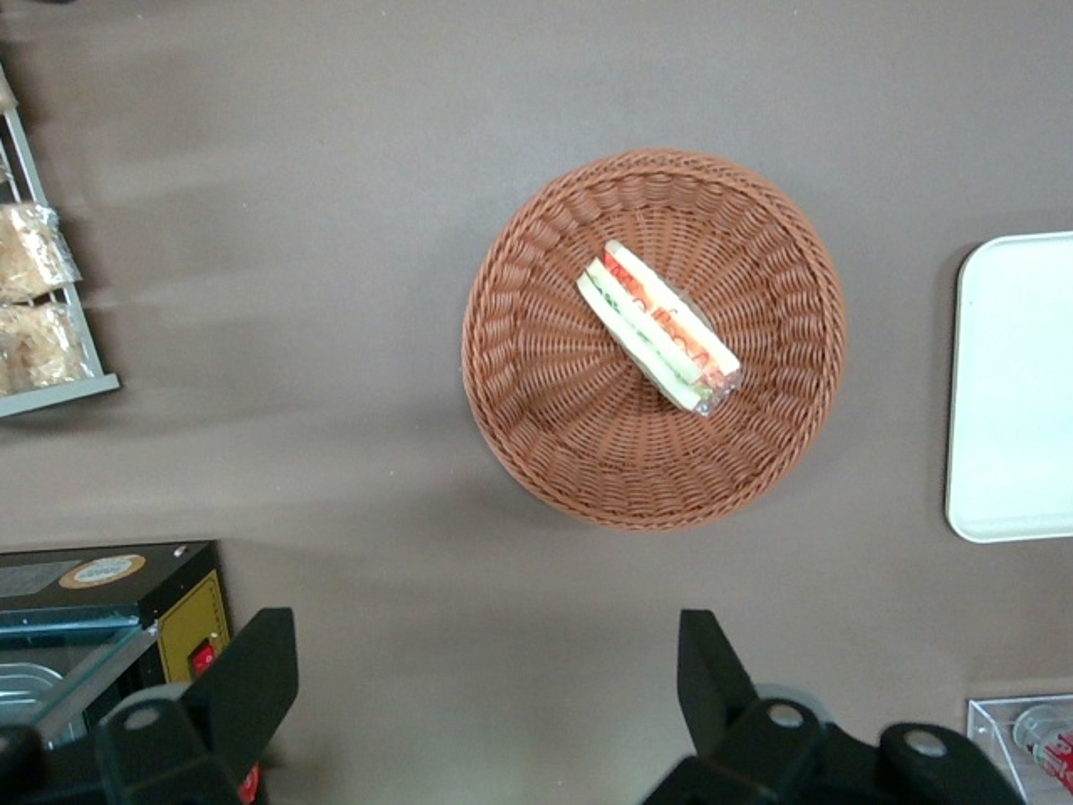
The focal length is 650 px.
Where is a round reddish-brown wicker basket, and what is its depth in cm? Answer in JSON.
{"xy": [572, 418], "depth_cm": 55.4}
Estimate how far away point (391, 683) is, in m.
0.623
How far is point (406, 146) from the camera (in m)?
0.521
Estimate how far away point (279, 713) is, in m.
0.141
